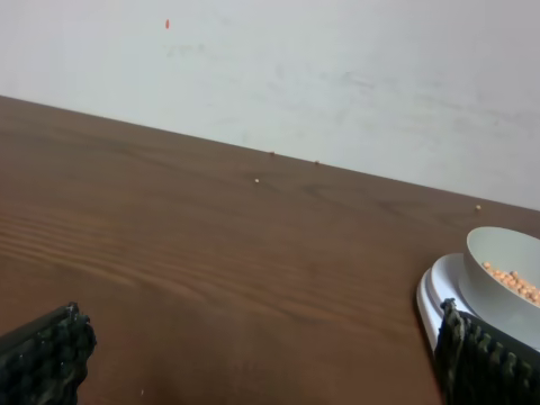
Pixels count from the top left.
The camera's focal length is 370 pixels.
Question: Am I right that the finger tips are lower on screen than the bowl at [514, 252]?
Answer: Yes.

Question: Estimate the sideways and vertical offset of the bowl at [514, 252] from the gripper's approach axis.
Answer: Shift 242 mm to the right and 128 mm down.

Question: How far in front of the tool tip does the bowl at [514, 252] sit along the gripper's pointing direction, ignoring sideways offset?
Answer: Roughly 229 mm.

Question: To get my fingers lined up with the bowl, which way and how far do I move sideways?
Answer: That's 242 mm to the right.

